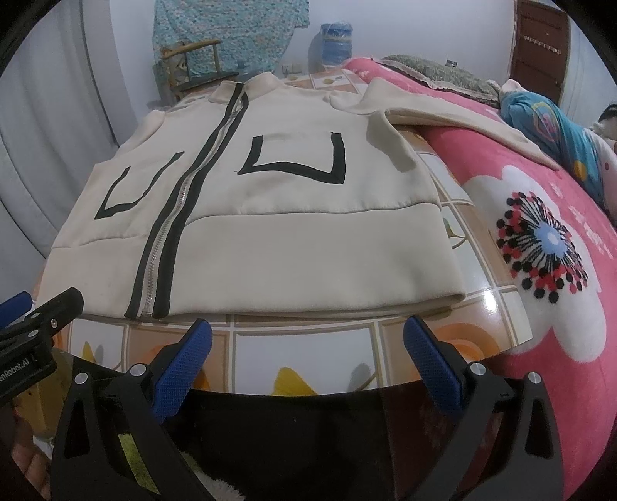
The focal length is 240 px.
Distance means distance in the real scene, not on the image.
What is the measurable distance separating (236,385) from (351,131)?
302mm

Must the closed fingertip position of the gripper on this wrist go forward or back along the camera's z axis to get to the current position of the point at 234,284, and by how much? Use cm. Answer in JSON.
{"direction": "forward", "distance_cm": 2.8}

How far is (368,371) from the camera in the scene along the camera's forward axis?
121 millimetres

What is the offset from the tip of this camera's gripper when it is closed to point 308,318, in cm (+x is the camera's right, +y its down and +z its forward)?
(0.1, 0.3, 1.6)

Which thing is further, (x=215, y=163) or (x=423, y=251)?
(x=215, y=163)

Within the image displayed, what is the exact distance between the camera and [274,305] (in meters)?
0.148

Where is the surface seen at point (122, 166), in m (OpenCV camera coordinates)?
(-0.323, -0.154, 0.303)

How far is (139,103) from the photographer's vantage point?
1208 mm

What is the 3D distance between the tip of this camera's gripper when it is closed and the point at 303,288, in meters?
0.029

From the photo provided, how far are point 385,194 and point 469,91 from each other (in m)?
0.743

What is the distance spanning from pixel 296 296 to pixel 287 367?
46 millimetres

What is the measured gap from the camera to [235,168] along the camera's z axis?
0.249 meters

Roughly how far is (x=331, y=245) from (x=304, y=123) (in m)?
0.227

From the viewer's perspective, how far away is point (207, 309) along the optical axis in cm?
14.8

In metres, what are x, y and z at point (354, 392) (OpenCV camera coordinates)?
(0.027, 0.076, 0.112)

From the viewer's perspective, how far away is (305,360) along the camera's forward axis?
129 millimetres

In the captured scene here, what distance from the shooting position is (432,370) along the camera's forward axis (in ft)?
0.250

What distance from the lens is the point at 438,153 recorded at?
0.838ft

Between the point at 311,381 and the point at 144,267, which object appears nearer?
the point at 311,381

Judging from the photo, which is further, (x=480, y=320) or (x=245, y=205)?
(x=245, y=205)

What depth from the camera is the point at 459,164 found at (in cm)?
22.4

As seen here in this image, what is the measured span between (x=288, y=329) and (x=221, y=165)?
21.3cm

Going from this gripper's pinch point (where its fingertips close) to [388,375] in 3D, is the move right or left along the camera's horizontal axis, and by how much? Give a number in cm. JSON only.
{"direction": "right", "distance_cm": 4.6}

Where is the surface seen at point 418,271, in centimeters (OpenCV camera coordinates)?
(7.8, 1.2, 15.1)

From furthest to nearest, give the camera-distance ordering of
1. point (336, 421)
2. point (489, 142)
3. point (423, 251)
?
point (489, 142), point (423, 251), point (336, 421)

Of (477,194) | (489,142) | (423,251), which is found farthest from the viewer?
(489,142)

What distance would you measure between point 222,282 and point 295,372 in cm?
7.9
